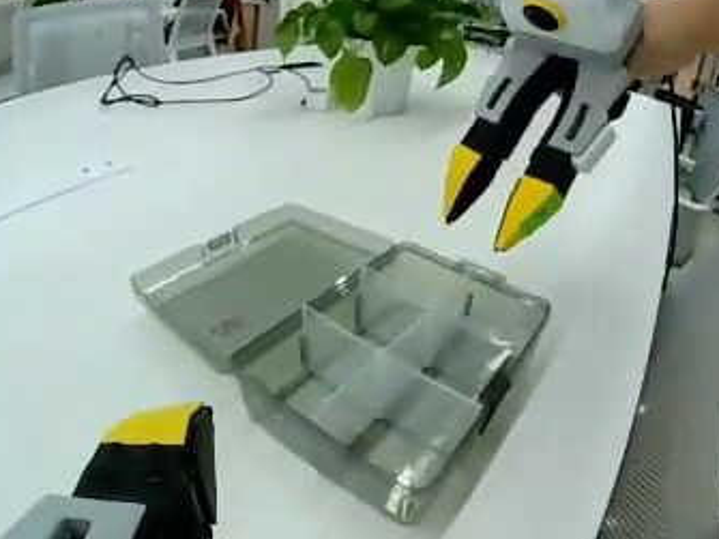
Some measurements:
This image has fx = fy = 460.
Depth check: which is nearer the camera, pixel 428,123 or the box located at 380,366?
box located at 380,366

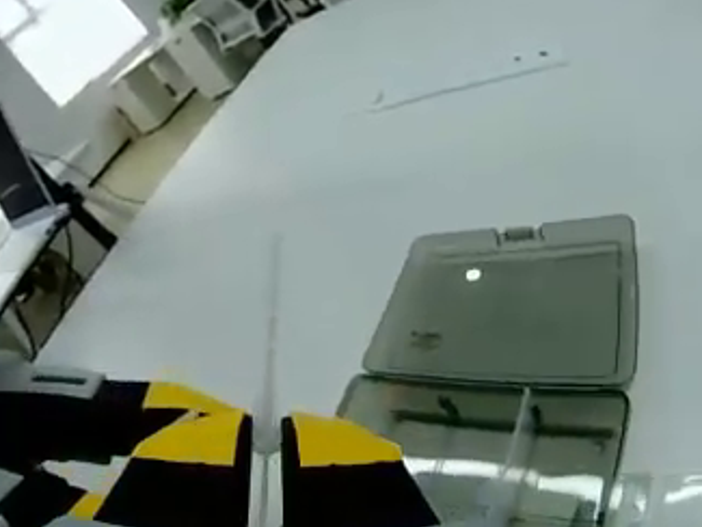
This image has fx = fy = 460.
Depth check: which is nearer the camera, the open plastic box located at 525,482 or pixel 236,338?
open plastic box located at 525,482

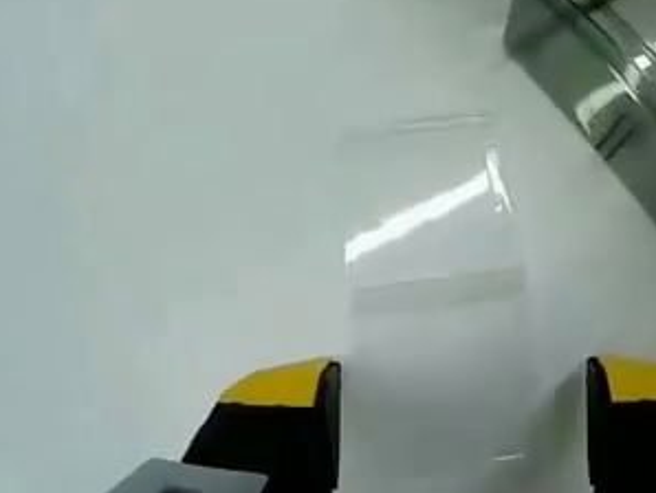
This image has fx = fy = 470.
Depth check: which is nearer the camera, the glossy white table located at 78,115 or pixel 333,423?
pixel 333,423

